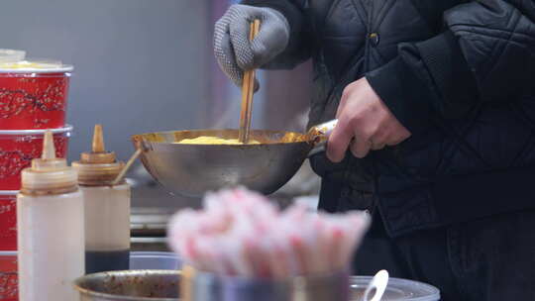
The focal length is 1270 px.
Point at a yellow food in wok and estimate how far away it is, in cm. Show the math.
Pixel: (214, 141)
Edges: (177, 142), (259, 142)
Span in pixels = 259 − 177 = 82 px
Physical span ≈ 11.6 cm
Distance from the camera = focal length × physical span ÷ span in pixels = 1270 × 11.6 ÷ 82 = 179.7 cm
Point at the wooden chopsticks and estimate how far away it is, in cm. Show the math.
Pixel: (248, 93)
Edges: (243, 143), (255, 20)
Span in pixels = √((255 − 243)² + (143 − 20)²) = 124 px
Physical span ≈ 18.2 cm
Distance from the camera = focal length × physical span ÷ span in pixels = 1270 × 18.2 ÷ 124 = 186.4 cm
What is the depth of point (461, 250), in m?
1.97
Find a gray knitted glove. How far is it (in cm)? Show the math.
Pixel: (240, 43)
Edges: (218, 61), (281, 14)
Span in pixels = √((281 − 218)² + (61 − 14)²) = 79 px
Physical span ≈ 11.9 cm
Distance from the camera = focal length × physical span ÷ span in pixels = 1270 × 11.9 ÷ 79 = 191.3 cm
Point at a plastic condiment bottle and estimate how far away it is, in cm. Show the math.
Pixel: (104, 208)
Edges: (96, 125), (110, 269)
Span in pixels = √((110 − 96)² + (269 − 125)²) = 145 px
Physical span ≈ 18.4 cm
Distance from the camera = focal length × physical span ÷ span in pixels = 1270 × 18.4 ÷ 145 = 161.2 cm
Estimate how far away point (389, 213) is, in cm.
198.3
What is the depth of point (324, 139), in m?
1.84
